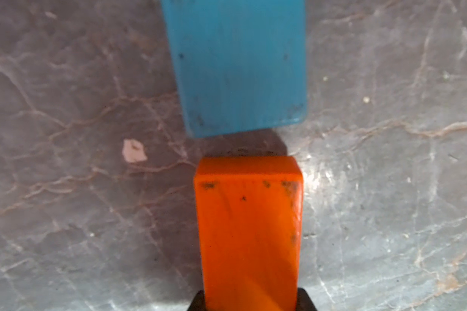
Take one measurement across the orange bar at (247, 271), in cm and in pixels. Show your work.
Actual span ~ 2.8 cm
Endpoints: (202, 271), (298, 271)
Span in the image = 298 - 202 = 96 px
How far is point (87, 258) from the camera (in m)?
0.087
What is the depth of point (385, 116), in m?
0.081
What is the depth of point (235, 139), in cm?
7.8
